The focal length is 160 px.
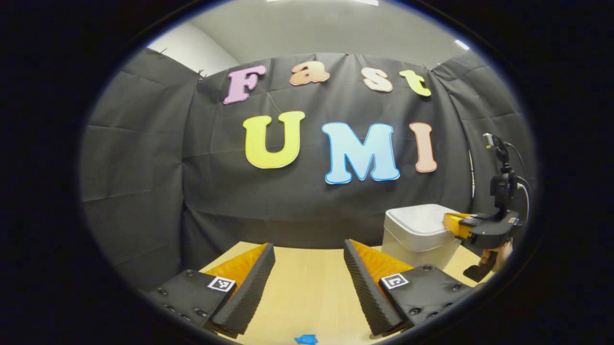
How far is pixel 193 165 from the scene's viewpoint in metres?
0.74

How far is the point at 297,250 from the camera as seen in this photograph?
0.68m

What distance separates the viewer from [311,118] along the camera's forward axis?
0.68 m

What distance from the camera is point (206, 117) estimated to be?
2.405 feet

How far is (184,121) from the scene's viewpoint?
742 millimetres

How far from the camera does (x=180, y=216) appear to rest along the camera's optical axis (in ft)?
2.36

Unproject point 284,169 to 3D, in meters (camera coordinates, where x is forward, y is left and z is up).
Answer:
(0.693, 0.101, 0.041)

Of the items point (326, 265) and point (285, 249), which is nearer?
point (326, 265)

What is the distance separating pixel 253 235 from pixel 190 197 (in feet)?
1.60

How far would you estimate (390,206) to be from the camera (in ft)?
2.02

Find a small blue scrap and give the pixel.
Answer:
[305,339]

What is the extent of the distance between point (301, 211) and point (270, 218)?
0.16 meters

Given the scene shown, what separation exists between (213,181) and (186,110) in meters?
0.66

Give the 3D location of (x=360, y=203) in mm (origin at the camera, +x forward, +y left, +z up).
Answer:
(665, -246, -134)

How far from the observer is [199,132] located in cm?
73.7

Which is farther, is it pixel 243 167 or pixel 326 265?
pixel 243 167

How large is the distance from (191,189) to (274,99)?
2.491 feet
